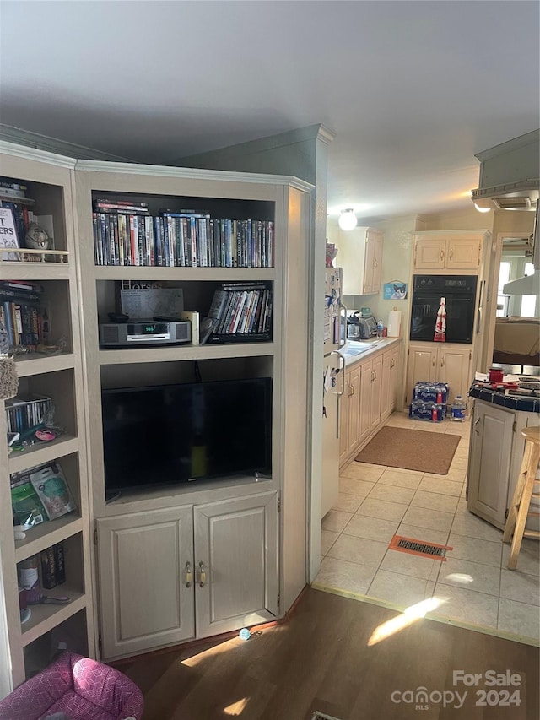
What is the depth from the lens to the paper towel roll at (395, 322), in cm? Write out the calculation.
Edge pixels: (395, 310), (393, 338)
Actual size across the view ~ 34.2 cm
Size in the image = sqrt((395 - 393)**2 + (338 - 310)**2) = 28 px
Focal length ~ 510 px
Depth = focal length * actual size / size in the image = 510 * 34.2 / 28 = 622.9 cm
